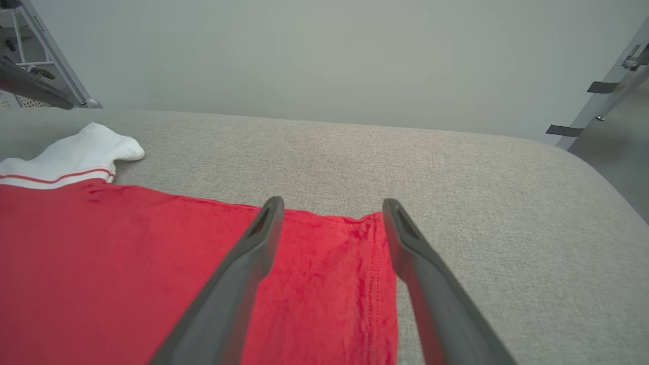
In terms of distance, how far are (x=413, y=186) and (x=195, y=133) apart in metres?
0.28

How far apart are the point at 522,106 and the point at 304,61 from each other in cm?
43.2

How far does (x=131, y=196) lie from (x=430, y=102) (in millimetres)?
511

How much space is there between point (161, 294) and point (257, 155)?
16.4 centimetres

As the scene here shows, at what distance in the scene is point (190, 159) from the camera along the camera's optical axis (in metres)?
0.28

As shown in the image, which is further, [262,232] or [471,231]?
[471,231]

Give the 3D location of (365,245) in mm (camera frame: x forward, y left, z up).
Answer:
(186, -31, -48)

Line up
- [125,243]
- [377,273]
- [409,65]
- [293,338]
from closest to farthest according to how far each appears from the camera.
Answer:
[293,338]
[377,273]
[125,243]
[409,65]

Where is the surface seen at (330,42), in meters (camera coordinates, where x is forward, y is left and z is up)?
(0.459, -0.014, 0.256)

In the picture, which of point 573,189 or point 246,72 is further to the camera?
point 246,72

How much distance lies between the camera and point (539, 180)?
0.27 metres

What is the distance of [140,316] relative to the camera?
6.30 inches

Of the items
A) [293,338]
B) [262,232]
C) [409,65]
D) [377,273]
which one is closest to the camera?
[262,232]

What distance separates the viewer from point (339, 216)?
0.725ft

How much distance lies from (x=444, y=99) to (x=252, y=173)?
419 millimetres

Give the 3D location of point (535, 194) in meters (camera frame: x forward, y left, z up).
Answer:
(0.249, -0.217, -0.014)

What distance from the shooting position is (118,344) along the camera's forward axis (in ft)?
0.49

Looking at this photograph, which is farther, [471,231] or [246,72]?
[246,72]

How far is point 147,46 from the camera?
0.54m

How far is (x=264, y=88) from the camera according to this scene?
553 millimetres

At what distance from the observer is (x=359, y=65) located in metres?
0.48

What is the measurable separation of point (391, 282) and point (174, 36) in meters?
0.61

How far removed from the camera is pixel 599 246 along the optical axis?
0.21 meters
